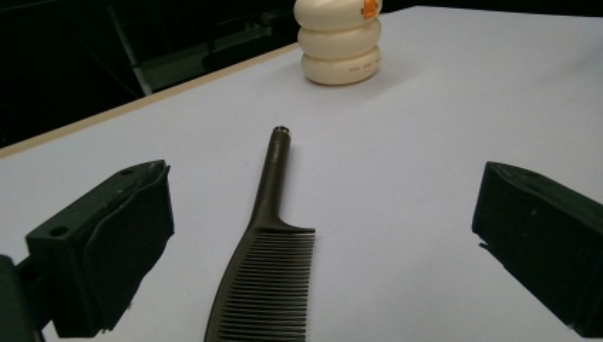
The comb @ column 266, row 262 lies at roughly 183 mm from the camera.
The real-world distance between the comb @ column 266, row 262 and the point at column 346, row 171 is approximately 104 mm.
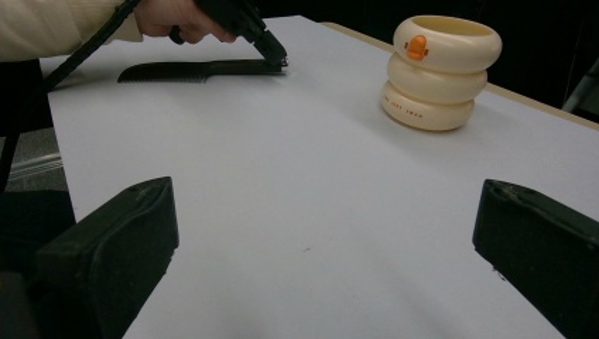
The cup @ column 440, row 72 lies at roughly 293 mm from the camera.
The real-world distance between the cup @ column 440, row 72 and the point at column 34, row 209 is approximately 401 mm.
